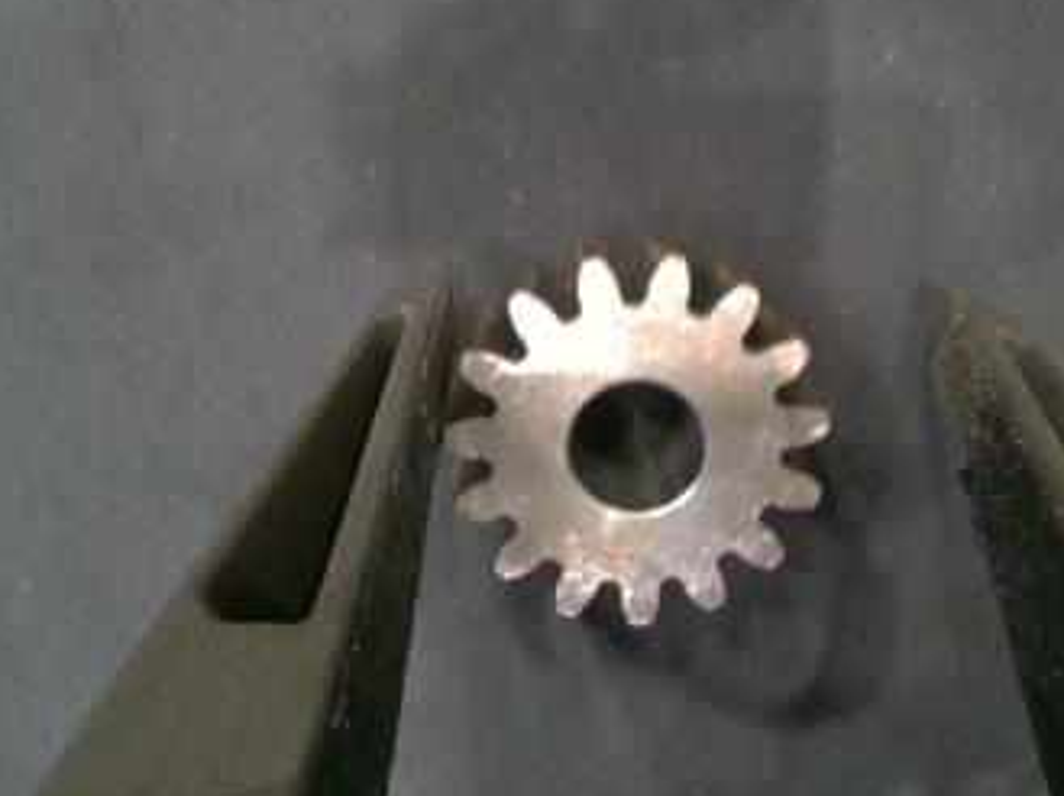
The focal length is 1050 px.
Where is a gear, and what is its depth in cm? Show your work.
Position in the image: (641, 370)
Opposite edges: (631, 307), (645, 624)
Apparent span = √((645 − 631)² + (624 − 307)²) = 317 px
Physical span ≈ 3.9 cm
Distance = focal length × physical span ÷ apparent span = 1050 × 3.9 ÷ 317 = 12.9 cm
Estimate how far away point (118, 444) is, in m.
0.139
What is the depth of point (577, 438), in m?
0.137
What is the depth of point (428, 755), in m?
0.151
